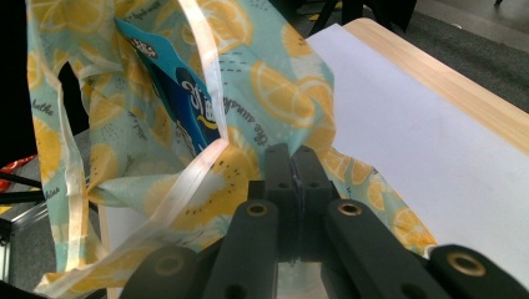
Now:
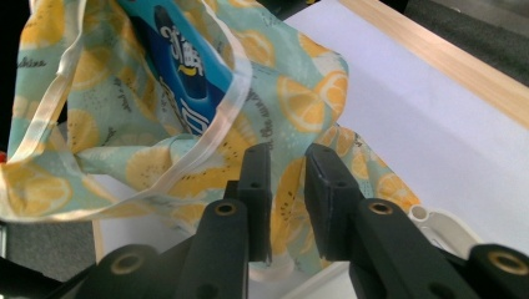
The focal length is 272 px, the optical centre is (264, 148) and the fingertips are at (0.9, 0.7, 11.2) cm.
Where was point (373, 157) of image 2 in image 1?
[388, 189]
